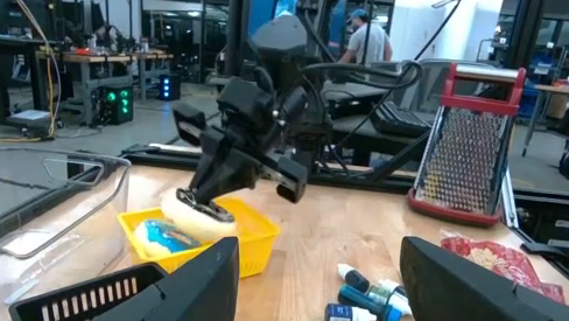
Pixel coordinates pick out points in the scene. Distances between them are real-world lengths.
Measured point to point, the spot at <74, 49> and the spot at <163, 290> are 4522 millimeters apart.
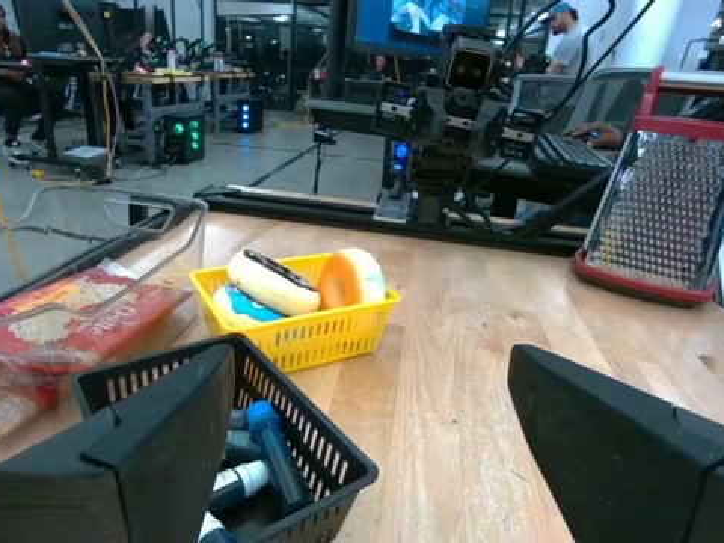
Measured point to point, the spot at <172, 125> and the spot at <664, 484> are 4787 millimeters apart.
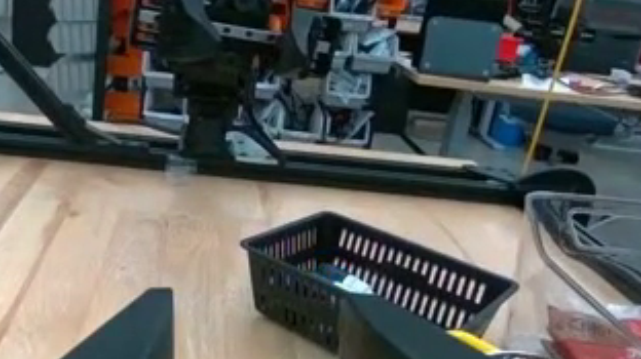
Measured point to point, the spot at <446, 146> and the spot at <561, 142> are 1354 millimeters apart.
